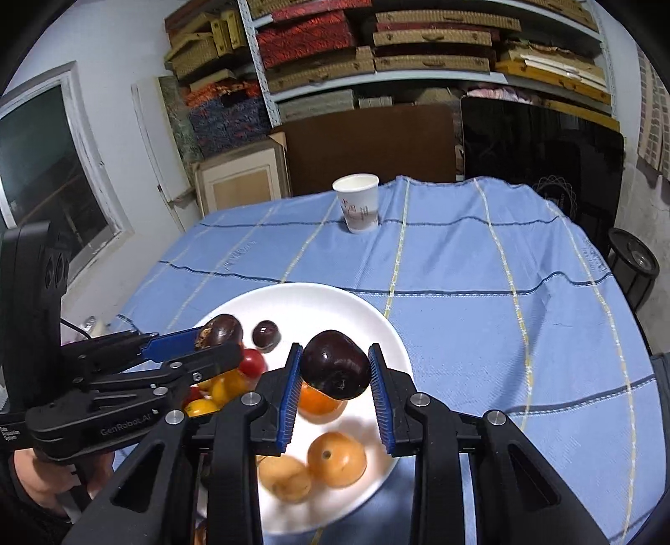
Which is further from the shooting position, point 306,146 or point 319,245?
point 306,146

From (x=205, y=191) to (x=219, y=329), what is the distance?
1.51 metres

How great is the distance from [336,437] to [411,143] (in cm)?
119.6

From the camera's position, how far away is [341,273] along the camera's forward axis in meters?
0.36

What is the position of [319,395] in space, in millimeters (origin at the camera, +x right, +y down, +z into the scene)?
(-13, 81, 180)

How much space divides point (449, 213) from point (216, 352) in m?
0.42

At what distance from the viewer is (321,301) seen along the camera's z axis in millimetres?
277

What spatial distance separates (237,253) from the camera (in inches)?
18.02

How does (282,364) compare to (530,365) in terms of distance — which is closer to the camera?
(530,365)

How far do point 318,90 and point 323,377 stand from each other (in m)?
1.30

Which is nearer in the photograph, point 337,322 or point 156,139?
point 337,322

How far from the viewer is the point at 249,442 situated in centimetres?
6.1

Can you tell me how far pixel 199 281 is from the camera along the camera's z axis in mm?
413

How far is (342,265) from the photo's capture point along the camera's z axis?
369mm

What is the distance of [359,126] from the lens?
1034 millimetres

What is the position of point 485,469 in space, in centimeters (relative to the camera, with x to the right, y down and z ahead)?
(4.3, 5.3, 5.1)

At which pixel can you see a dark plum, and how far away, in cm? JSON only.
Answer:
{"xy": [335, 364], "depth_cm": 10.4}

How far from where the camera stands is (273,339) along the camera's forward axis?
0.840 ft
